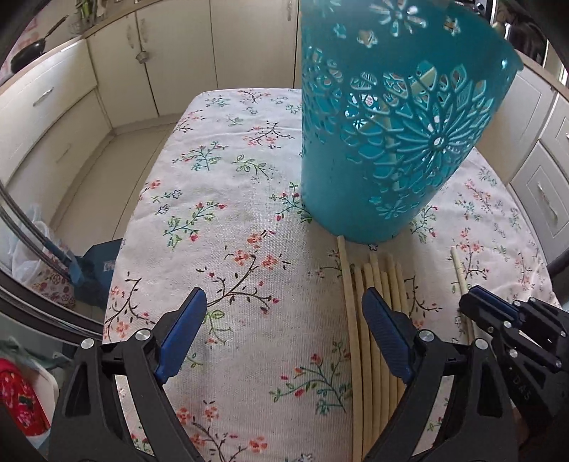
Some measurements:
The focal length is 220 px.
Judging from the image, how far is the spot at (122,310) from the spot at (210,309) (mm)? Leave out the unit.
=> 68
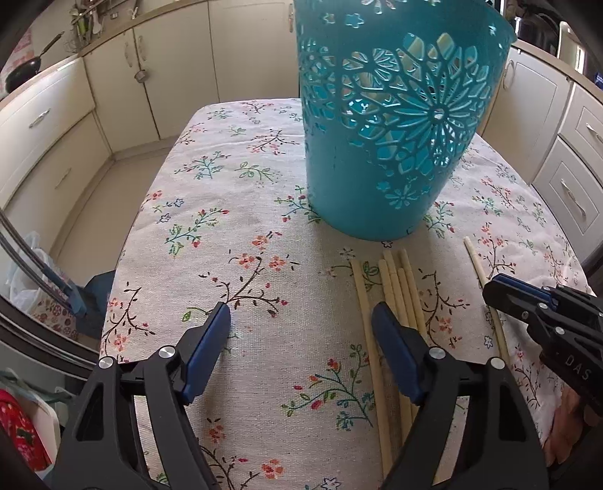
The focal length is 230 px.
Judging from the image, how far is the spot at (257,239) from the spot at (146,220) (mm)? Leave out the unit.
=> 100
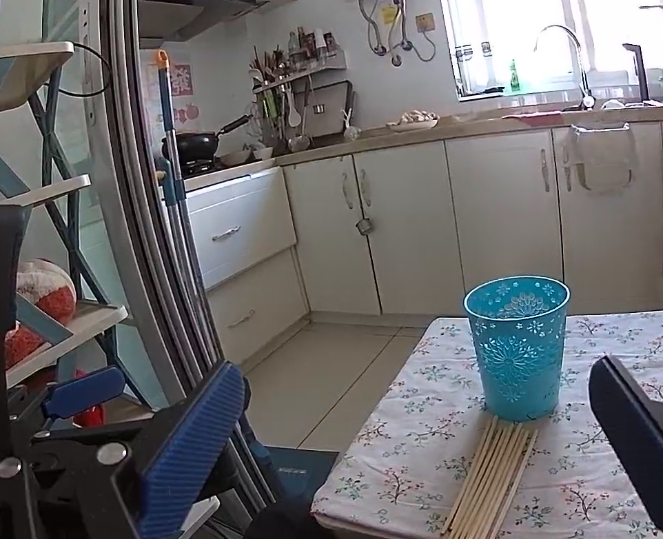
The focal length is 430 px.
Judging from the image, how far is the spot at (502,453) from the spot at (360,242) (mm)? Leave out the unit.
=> 1284
